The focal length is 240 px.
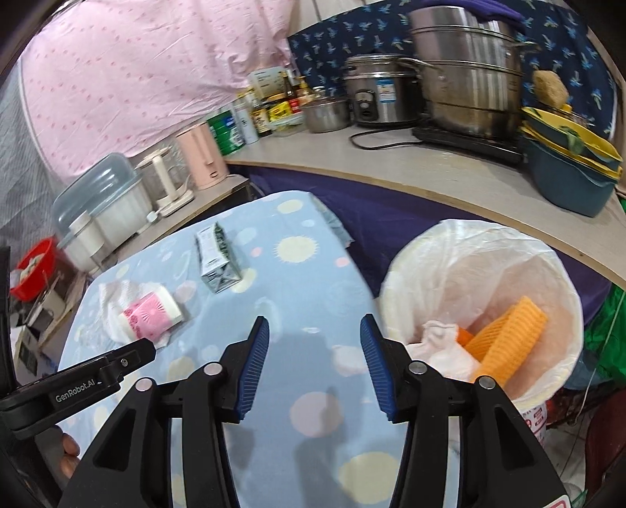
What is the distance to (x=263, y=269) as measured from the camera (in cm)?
34.7

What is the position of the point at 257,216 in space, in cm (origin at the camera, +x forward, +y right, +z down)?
(46.2, -11.3, -9.0)

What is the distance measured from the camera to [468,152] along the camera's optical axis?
1.435ft

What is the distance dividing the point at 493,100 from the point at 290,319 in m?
0.565

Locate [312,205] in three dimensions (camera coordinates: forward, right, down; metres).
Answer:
(0.466, -0.004, -0.112)

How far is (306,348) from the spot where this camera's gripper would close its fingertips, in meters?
0.129

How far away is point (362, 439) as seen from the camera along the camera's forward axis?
16.6 centimetres

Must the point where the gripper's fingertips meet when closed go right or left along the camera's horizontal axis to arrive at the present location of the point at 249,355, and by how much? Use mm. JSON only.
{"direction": "left", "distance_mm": 27}

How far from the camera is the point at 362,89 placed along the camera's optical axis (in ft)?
1.945

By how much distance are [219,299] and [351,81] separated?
2.404 feet

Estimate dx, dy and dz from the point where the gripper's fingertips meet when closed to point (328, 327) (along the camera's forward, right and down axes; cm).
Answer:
(13.2, 1.4, 3.5)

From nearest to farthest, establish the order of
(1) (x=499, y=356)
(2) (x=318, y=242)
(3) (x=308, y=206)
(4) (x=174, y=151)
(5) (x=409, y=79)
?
(1) (x=499, y=356)
(2) (x=318, y=242)
(3) (x=308, y=206)
(5) (x=409, y=79)
(4) (x=174, y=151)

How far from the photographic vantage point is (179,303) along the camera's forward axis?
333 millimetres

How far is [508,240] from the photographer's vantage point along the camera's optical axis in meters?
0.248

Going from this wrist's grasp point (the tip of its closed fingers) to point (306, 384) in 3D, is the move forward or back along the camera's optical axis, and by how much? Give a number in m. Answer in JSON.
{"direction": "forward", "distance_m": 0.087}

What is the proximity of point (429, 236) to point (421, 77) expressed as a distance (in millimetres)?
425

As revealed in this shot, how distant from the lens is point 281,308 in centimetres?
29.2

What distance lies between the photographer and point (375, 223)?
0.602m

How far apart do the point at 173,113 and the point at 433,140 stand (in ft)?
3.189

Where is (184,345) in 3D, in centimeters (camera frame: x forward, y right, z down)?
(27.2, -17.0, 10.9)

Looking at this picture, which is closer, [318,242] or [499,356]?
[499,356]

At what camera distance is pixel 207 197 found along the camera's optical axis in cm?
73.5

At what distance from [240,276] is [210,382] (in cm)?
28.9

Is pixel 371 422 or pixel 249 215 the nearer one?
pixel 371 422

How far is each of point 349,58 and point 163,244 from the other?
0.767 metres

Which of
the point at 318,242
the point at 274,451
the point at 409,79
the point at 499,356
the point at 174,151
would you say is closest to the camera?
the point at 274,451

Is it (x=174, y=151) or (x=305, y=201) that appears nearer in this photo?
(x=305, y=201)
